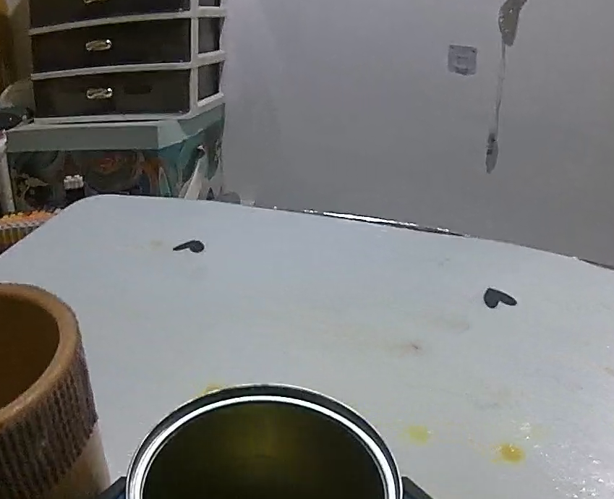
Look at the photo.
the depth at the pale grey bench at x=518, y=356? I need it in cm. No need to be exact. Just the number.
Answer:
33
Quick one: depth of the surface at x=99, y=86? I need it in cm. No need to be exact. Just the number.
Answer:
88
Can you tell how far the surface at x=403, y=177 is from the camera? I need it in cm. No need to be exact. Just the number.
Answer:
108
The surface at x=348, y=151 — depth? I need it in cm. No need to be exact. Just the number.
Answer:
109
Looking at this photo, what's the depth of the surface at x=24, y=48? I need it in cm. No need to be exact. Just the number.
Answer:
109
How far back from the lens is the surface at x=366, y=457? I need it in cm. No need to be exact. Just the number.
Answer:
14
How far is the surface at x=444, y=398 from me, looking through this camera? I need it in cm. No need to be exact. Just the number.
Answer:
28
distance from camera to the surface at x=239, y=90? I need it in cm. No need to be exact. Just the number.
Answer:
108
